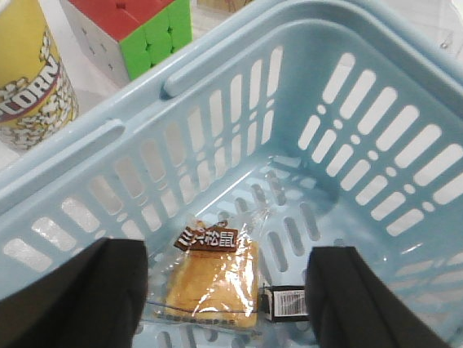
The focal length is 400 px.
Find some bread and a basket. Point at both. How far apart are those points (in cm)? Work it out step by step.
Bread: at (213, 285), depth ≈ 32.5 cm
Basket: at (312, 110), depth ≈ 34.4 cm
Offset in the image plane ≈ 16.8 cm
Depth offset = 34.4 - 32.5 = 1.9 cm
Distance = sqrt(offset in the image plane^2 + depth offset^2) = sqrt(16.8^2 + 1.9^2) = 16.9 cm
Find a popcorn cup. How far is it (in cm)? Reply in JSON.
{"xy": [23, 94], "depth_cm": 32.9}
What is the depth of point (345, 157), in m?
0.368
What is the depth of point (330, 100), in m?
0.336
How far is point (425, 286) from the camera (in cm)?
28.4
